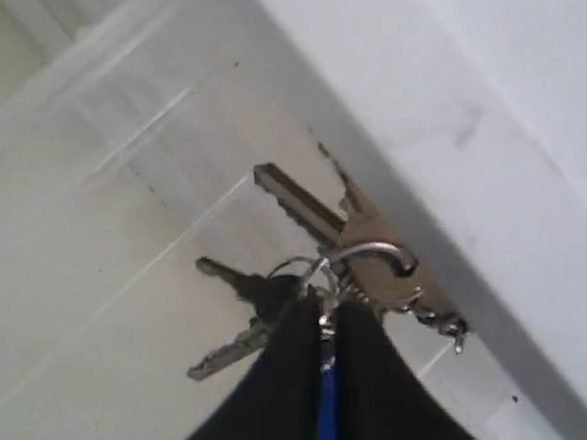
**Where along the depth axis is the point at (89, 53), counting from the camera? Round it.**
30 centimeters from the camera.

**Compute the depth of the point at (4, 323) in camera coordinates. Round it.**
About 29 centimeters from the camera.

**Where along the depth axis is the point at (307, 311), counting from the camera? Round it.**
11 centimeters from the camera.

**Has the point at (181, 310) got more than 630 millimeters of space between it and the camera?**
No.

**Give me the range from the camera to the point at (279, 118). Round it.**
It's about 32 centimeters away.

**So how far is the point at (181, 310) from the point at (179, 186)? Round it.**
That's roughly 6 centimeters.

